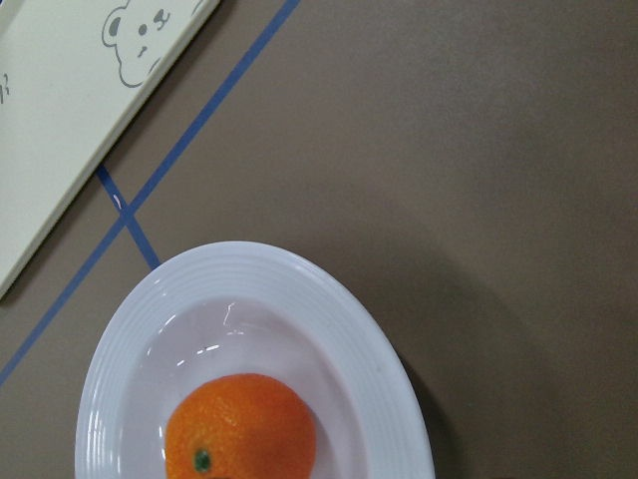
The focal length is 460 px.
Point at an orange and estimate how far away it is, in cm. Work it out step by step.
Location: (242, 426)
Endpoints: (167, 426), (313, 426)
Span in the image = 313 - 167 = 146 px
Physical span ≈ 6.9 cm
Depth = focal length * physical span / span in the image = 460 * 6.9 / 146 = 21.7 cm
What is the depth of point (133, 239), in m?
0.337
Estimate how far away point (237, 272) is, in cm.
24.5
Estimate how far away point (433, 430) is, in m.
0.215
